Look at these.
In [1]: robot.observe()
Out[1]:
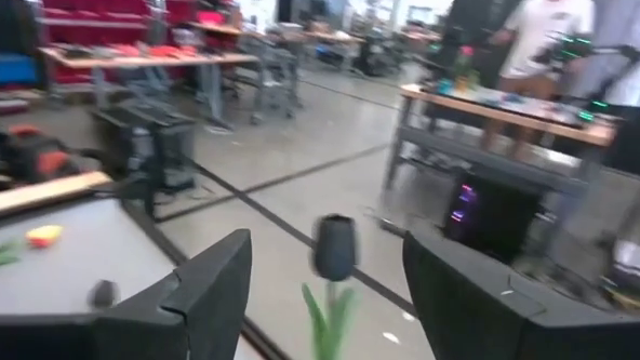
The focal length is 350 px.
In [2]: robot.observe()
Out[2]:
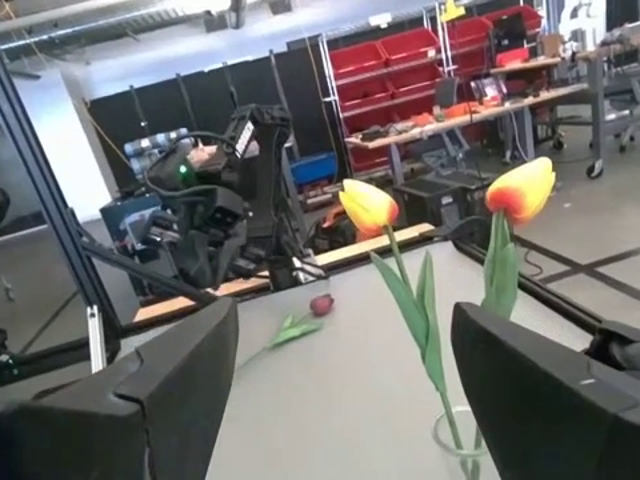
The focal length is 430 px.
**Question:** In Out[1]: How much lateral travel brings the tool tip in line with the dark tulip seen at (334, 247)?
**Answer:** Probably 1.5 centimetres to the right.

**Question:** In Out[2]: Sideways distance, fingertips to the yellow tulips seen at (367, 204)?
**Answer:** 3.2 centimetres to the right, roughly.

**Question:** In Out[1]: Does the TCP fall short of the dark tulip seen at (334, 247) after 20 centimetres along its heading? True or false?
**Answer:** False.

